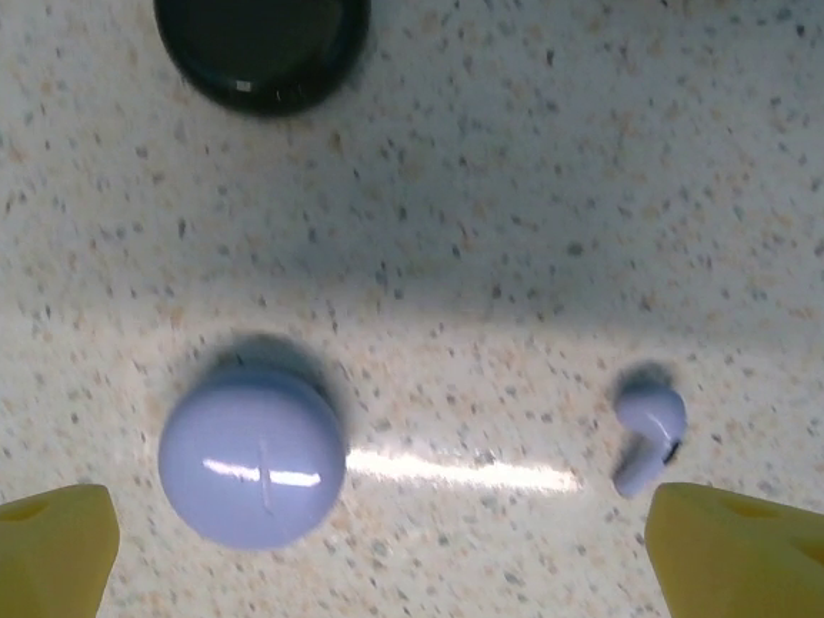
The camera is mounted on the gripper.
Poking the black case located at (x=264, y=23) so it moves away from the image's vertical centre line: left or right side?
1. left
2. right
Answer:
2
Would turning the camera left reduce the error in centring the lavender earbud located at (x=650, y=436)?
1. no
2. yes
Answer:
1
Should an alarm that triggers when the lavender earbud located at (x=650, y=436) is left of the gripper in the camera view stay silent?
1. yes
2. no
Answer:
1
